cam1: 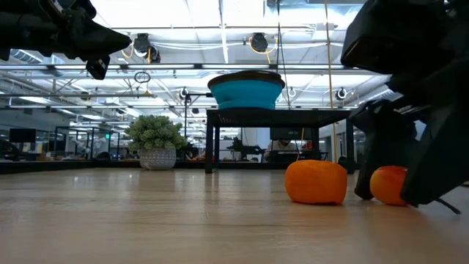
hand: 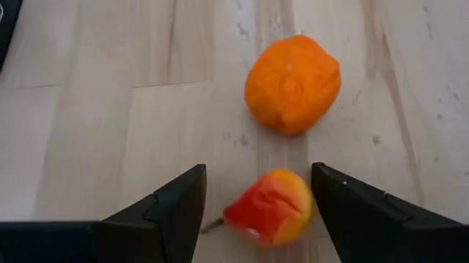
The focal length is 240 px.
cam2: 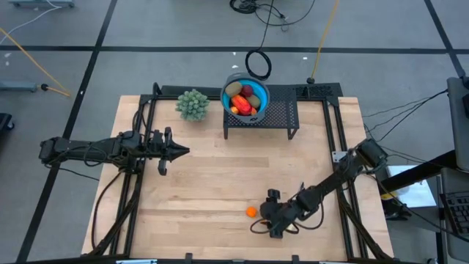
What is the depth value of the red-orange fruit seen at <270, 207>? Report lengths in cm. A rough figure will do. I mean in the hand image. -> 8
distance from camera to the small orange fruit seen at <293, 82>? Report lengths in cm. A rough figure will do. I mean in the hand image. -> 9
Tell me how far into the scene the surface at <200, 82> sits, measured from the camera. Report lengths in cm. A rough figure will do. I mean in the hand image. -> 13
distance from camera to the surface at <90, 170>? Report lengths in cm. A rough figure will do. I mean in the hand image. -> 12
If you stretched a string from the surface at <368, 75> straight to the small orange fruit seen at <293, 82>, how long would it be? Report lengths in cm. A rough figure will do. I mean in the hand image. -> 5
